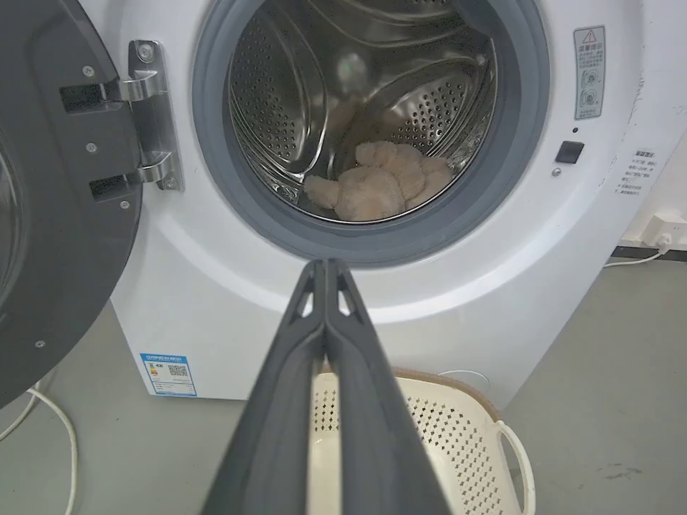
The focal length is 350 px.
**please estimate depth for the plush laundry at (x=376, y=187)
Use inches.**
24.5in

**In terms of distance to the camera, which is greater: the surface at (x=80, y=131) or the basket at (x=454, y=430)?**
The basket at (x=454, y=430)

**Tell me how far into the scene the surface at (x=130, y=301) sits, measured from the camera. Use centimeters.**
44.3cm

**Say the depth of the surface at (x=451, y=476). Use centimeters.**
54.2cm

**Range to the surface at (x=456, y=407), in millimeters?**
524mm

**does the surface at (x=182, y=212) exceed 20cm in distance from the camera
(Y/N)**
Y

